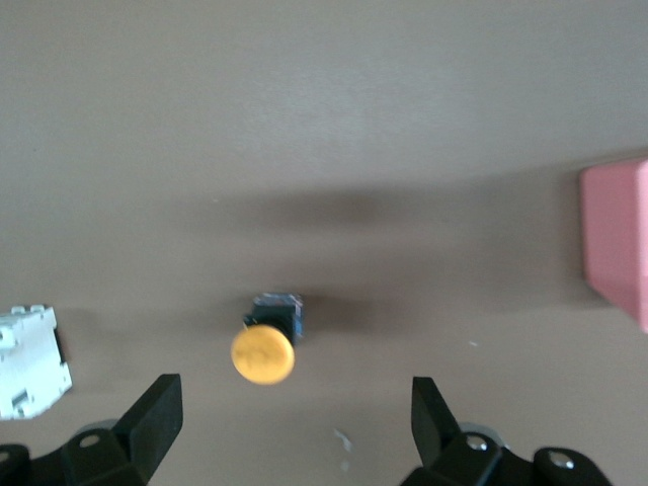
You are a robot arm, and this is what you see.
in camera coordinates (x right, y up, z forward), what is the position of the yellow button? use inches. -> -1.6, -2.7, 9.7
